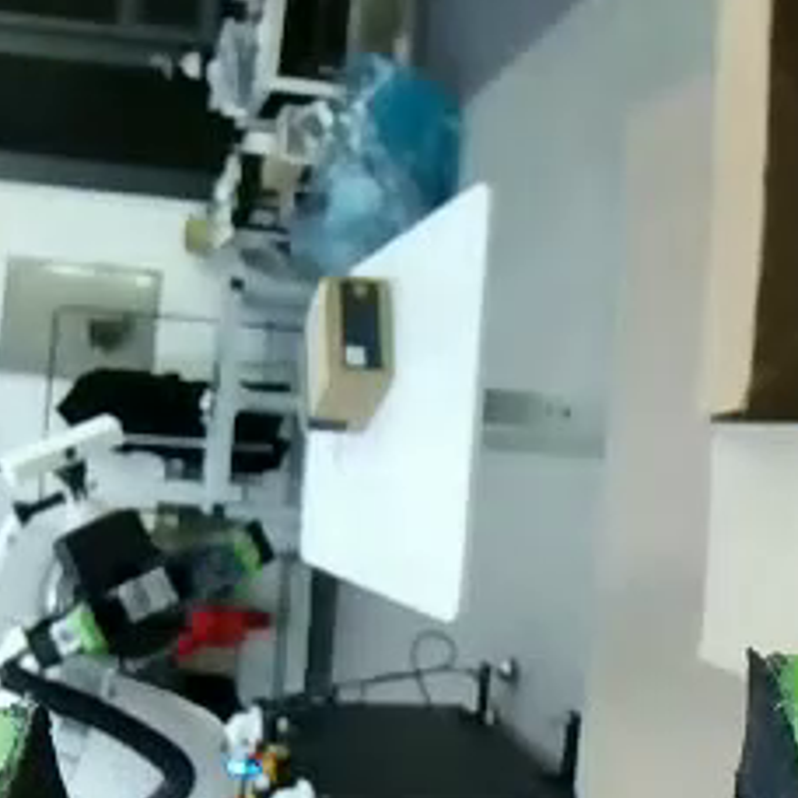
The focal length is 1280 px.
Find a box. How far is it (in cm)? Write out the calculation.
Location: (351, 316)
Endpoints: (348, 278), (348, 428)
Size in the image = 428 − 278 = 150 px
Actual size ≈ 24.6 cm
Depth = focal length × actual size / size in the image = 1280 × 24.6 / 150 = 209.9 cm
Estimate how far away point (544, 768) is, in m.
2.985
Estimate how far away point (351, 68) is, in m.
4.718
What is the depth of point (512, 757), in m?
3.022
